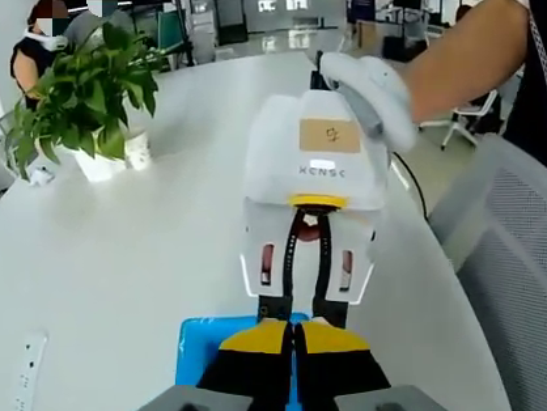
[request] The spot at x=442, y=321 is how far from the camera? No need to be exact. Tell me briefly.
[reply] The depth of the spot at x=442, y=321 is 25 centimeters.
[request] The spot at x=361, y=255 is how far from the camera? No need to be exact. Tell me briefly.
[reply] The depth of the spot at x=361, y=255 is 17 centimeters.
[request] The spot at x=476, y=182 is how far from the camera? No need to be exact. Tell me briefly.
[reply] The depth of the spot at x=476, y=182 is 30 centimeters.
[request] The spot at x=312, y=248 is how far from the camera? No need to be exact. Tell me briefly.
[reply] The depth of the spot at x=312, y=248 is 36 centimeters.
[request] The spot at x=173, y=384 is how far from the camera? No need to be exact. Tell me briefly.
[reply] The depth of the spot at x=173, y=384 is 23 centimeters.
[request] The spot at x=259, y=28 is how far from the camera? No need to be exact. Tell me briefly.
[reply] The depth of the spot at x=259, y=28 is 473 centimeters.
